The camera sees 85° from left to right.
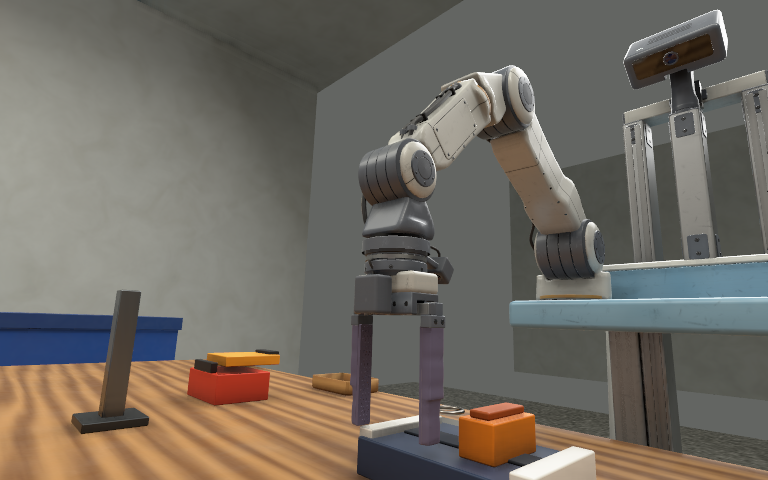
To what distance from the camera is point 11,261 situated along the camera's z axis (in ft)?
12.60

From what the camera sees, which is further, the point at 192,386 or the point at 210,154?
the point at 210,154

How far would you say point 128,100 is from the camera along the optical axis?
4.67 metres

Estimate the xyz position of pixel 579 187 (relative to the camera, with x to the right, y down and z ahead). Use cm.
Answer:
(430.3, -115.5, 929.6)

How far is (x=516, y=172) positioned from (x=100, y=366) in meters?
1.22

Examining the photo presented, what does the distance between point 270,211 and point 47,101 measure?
2.56 m

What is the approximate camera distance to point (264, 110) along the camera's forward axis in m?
5.84

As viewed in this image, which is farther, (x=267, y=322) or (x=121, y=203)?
(x=267, y=322)

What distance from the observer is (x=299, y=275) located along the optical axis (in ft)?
19.40

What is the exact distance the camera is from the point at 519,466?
34.4 cm

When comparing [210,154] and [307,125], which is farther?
[307,125]

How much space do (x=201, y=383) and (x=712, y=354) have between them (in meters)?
8.90

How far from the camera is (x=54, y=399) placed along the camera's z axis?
720mm

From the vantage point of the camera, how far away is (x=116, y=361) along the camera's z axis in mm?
572

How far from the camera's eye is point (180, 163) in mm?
4973

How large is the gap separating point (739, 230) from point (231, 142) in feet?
27.15

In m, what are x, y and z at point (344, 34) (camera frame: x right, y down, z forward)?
(-0.497, -2.587, 5.318)

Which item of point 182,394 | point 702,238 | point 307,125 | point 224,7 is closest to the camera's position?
point 702,238

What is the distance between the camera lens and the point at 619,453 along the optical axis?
512 mm

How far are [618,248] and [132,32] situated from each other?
28.943 ft

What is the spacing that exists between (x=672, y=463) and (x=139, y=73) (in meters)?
5.71

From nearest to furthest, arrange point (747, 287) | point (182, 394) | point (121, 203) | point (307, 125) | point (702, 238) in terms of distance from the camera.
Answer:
point (747, 287), point (702, 238), point (182, 394), point (121, 203), point (307, 125)

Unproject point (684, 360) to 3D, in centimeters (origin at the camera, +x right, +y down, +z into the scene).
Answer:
(530.6, 212.8, 745.7)
